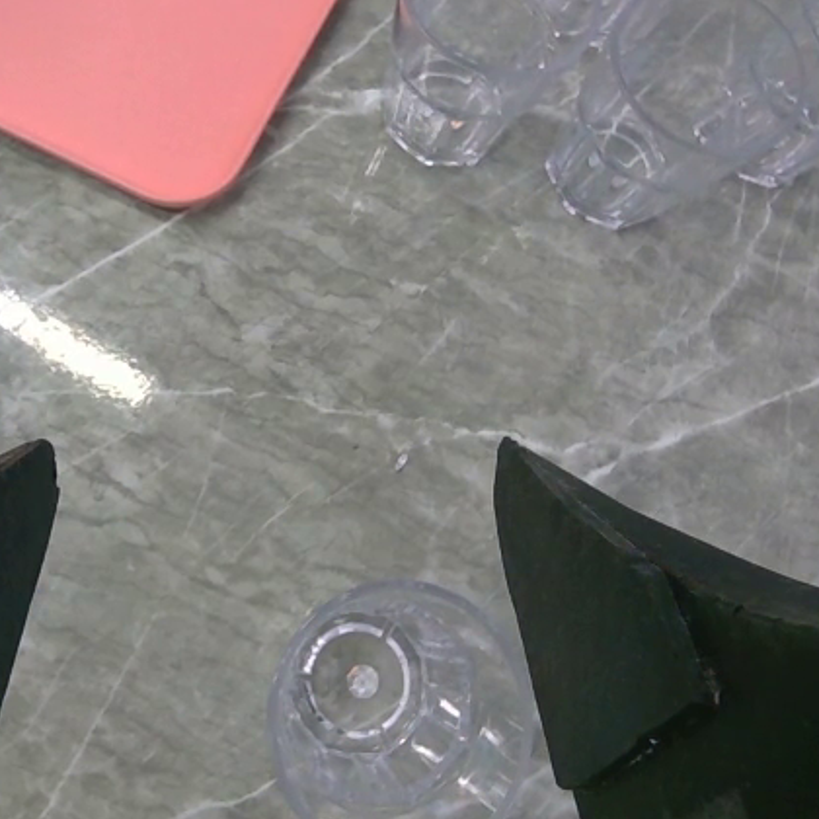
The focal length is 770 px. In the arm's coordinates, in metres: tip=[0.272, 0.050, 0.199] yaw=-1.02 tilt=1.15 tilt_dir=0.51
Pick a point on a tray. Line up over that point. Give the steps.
Tray: pixel (133, 38)
Spot straight below the gripper: (252, 528)
Error right in the picture ~ -0.065 m
Error up in the picture ~ 0.242 m
Picture right, in the arm's axes = (cos(yaw), sin(yaw)) = (cos(-1.02), sin(-1.02)) = (0.523, -0.852)
Picture up, in the arm's axes = (-sin(yaw), cos(yaw)) = (0.852, 0.523)
Move = error right * picture right + error up * picture up = -0.065 * (0.523, -0.852) + 0.242 * (0.852, 0.523) = (0.172, 0.182) m
Target = tip + move = (0.272, 0.050) + (0.172, 0.182) = (0.444, 0.232) m
Length of the move = sqrt(0.172**2 + 0.182**2) = 0.250 m
Lined up already (within 0.02 m)? 0.250 >= 0.02, so no
